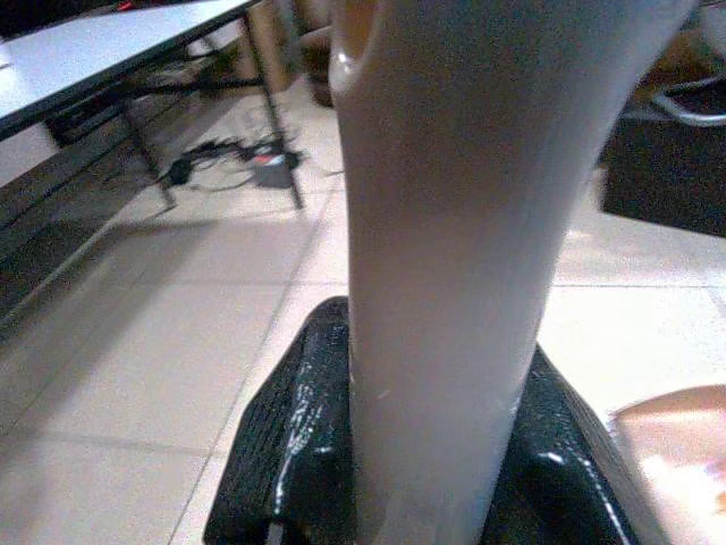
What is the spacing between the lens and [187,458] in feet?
2.908

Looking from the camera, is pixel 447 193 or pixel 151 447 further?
pixel 151 447

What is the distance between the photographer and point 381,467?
58mm

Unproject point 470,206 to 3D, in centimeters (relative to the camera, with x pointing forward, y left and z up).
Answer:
(4.9, -1.1, 0.7)

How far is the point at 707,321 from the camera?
3.067ft

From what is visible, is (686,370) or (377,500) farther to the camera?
(686,370)

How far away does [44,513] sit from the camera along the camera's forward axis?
2.773ft

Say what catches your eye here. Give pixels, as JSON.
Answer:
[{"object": "pale handle", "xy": [455, 285]}]

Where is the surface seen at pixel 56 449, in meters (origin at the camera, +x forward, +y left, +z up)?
(0.938, 0.633, -0.362)

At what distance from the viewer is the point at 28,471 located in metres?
0.910

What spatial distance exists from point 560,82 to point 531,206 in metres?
0.013

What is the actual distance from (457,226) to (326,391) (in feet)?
0.091

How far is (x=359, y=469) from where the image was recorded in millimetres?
62

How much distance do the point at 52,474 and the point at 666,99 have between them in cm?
154.1

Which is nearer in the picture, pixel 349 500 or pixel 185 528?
pixel 349 500

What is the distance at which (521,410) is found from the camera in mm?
60

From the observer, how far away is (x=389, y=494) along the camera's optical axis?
60 mm

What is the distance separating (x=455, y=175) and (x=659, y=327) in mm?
1085
